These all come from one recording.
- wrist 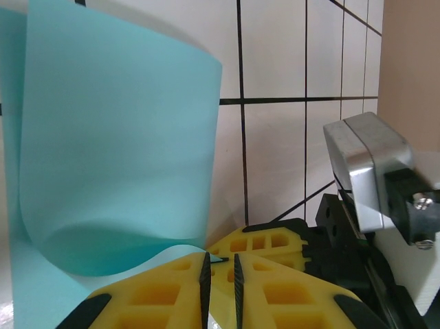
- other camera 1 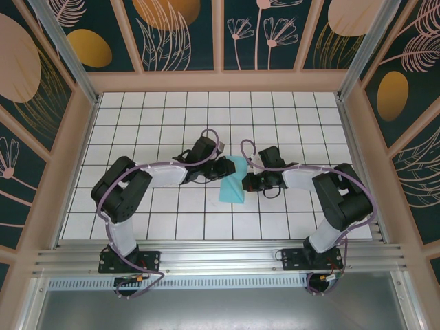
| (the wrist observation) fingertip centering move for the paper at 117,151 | 4.6cm to the left / 2.5cm up |
